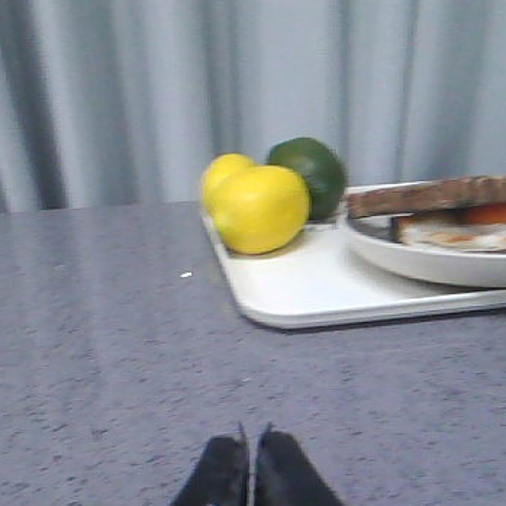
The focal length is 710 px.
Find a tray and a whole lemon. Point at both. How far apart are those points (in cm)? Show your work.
Tray: at (312, 283), depth ≈ 47.2 cm
Whole lemon: at (261, 206), depth ≈ 49.9 cm
Gap across the image ≈ 6.5 cm
Depth gap = 49.9 − 47.2 = 2.7 cm
Distance = √(gap across the image² + depth gap²) = √(6.5² + 2.7²) = 7.0 cm
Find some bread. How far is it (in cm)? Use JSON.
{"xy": [464, 192], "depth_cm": 43.3}
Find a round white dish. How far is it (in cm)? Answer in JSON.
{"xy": [470, 268], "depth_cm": 40.9}
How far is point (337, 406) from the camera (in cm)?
33.4
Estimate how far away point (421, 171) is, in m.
0.73
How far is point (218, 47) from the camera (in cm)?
67.8
